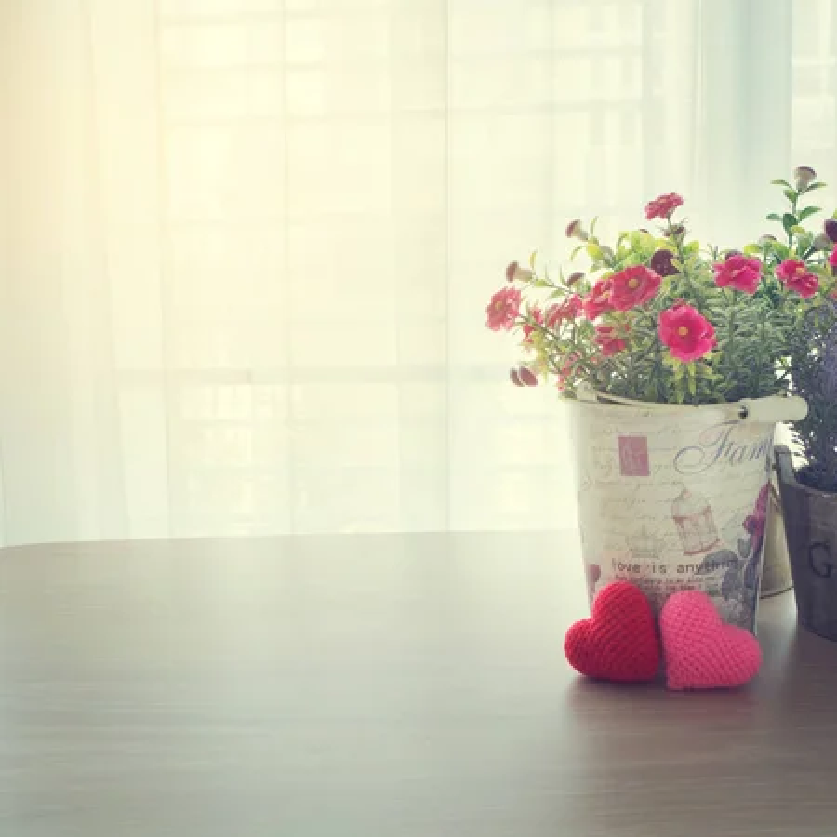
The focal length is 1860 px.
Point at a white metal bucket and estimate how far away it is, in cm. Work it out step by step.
Position in the image: (676, 495)
Endpoints: (611, 397), (754, 629)
Size in pixels = √((754 − 611)² + (629 − 397)²) = 273 px
Physical size ≈ 15.1 cm
Distance = focal length × physical size / size in pixels = 1860 × 15.1 / 273 = 102.9 cm
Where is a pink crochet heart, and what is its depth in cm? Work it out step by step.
Position in the image: (704, 646)
Endpoints: (663, 609), (746, 681)
Size in pixels = √((746 − 663)² + (681 − 609)²) = 110 px
Physical size ≈ 5.9 cm
Distance = focal length × physical size / size in pixels = 1860 × 5.9 / 110 = 99.8 cm
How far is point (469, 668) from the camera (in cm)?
102.7
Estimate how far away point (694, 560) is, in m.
1.03
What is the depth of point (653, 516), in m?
1.02
